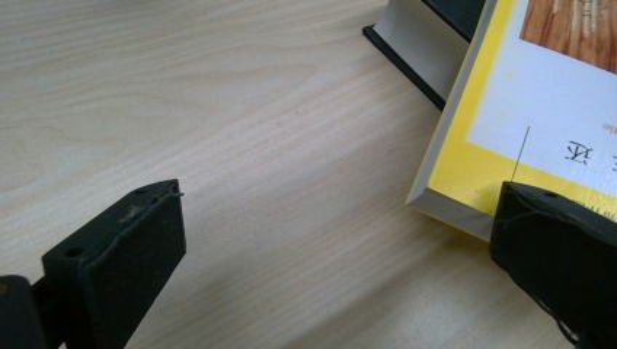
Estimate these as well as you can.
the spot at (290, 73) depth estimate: 16.1 cm
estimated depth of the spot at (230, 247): 11.9 cm
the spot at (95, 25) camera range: 15.8 cm
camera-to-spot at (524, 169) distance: 9.4 cm
